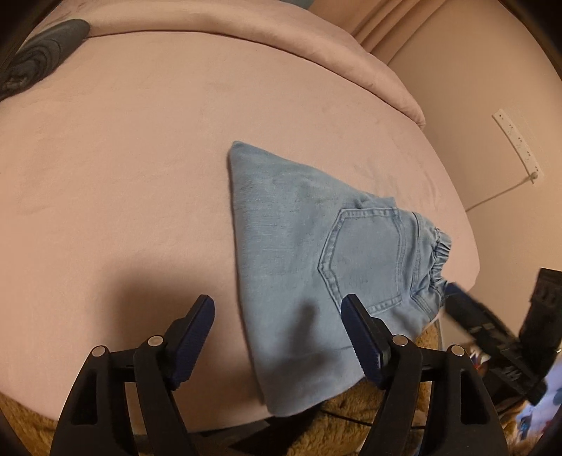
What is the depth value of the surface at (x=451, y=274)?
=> 318 mm
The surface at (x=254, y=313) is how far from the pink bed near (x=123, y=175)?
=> 140 mm
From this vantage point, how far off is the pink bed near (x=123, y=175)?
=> 130 mm
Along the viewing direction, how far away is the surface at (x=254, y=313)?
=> 140 mm
